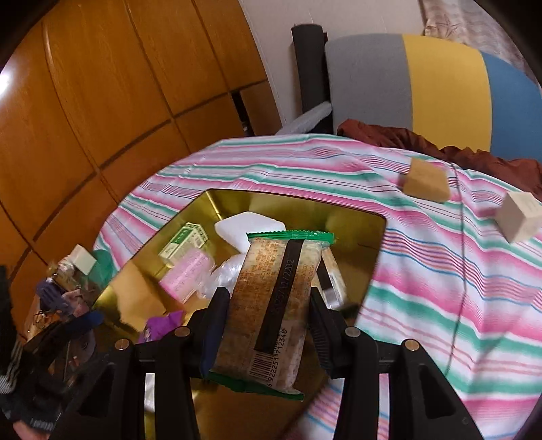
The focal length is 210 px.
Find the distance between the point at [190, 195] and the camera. 447 millimeters or so.
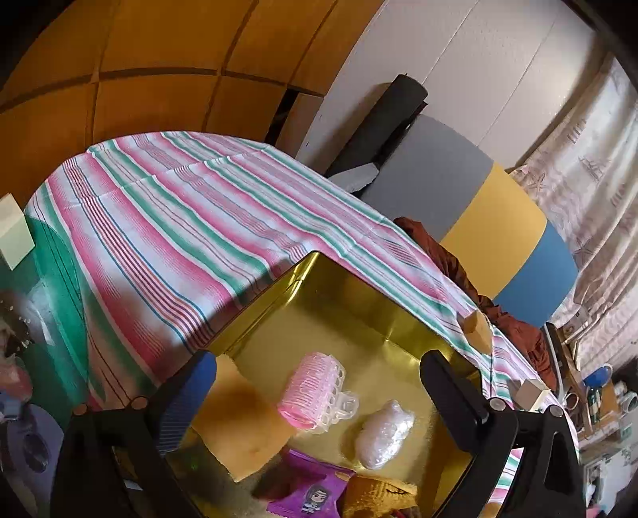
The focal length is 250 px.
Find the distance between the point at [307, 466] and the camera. 134 millimeters or so.
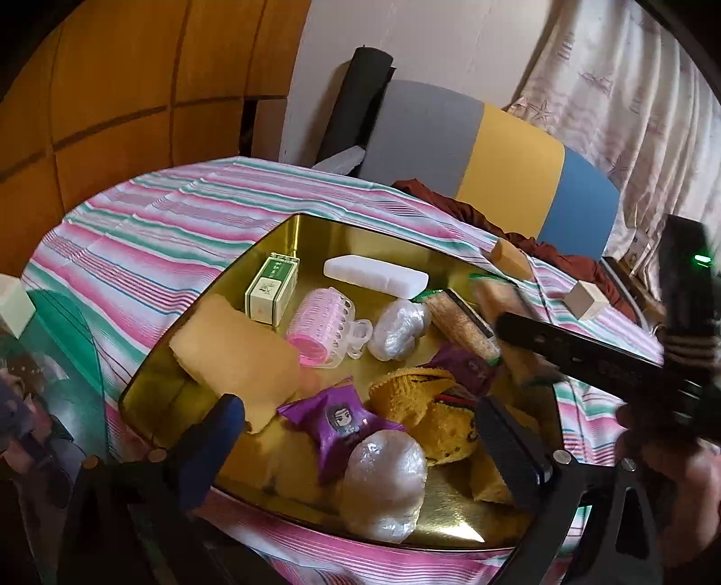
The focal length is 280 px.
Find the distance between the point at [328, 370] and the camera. 211 millimeters or so.
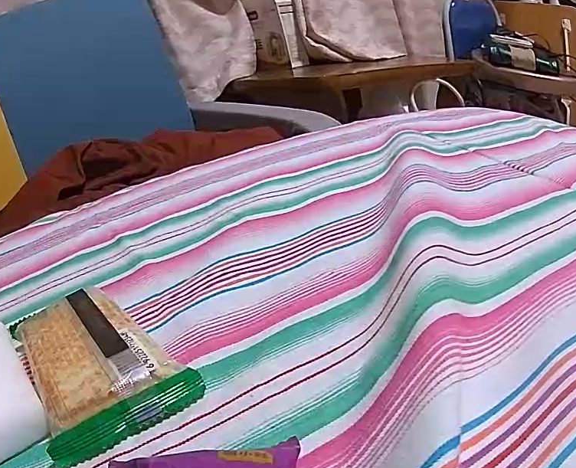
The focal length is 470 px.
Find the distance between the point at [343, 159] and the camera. 423 millimeters or so.
